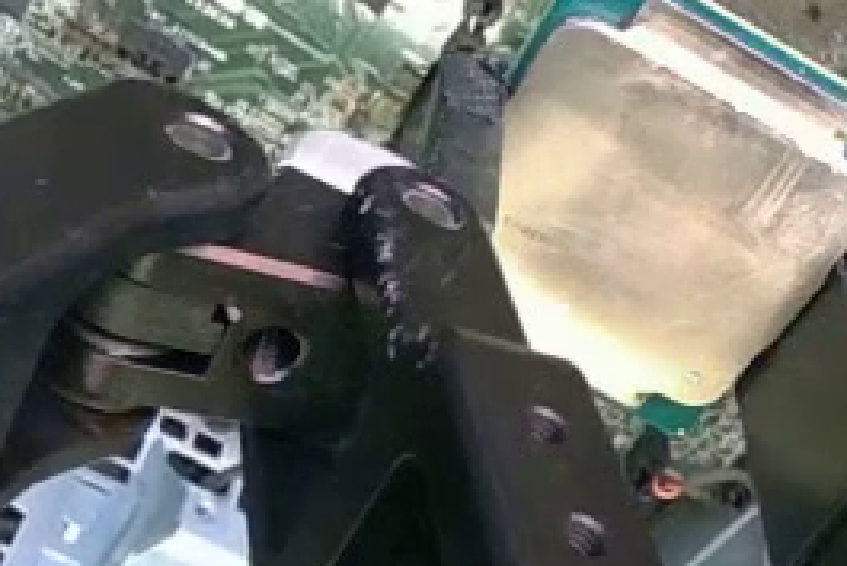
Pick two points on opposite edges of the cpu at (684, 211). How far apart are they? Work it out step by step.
Real size ≈ 4.2 cm
Endpoints: (505, 104), (818, 292)
Size in pixels = √((818 − 505)² + (292 − 104)²) = 365 px
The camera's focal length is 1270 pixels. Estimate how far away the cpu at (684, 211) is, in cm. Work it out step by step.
Distance = focal length × real size / size in pixels = 1270 × 4.2 / 365 = 14.6 cm
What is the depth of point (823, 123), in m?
0.141
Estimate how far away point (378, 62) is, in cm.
27.8
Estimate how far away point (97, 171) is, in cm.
9.3
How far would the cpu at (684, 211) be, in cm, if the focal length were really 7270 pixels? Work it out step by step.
Distance = focal length × real size / size in pixels = 7270 × 4.2 / 365 = 83.7 cm
